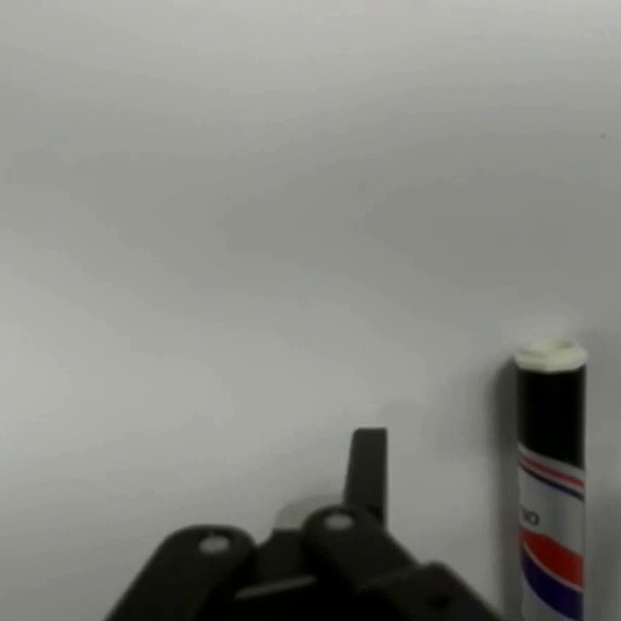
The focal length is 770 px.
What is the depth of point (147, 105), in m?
0.166
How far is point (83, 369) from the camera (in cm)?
18.5
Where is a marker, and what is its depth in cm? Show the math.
Pixel: (551, 358)
Endpoints: (519, 488), (584, 488)
Size in pixels = 584 - 519 = 65 px
Actual size ≈ 1.5 cm
Distance = focal length · actual size / size in pixels = 770 · 1.5 / 65 = 17.8 cm
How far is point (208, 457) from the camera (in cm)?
19.0
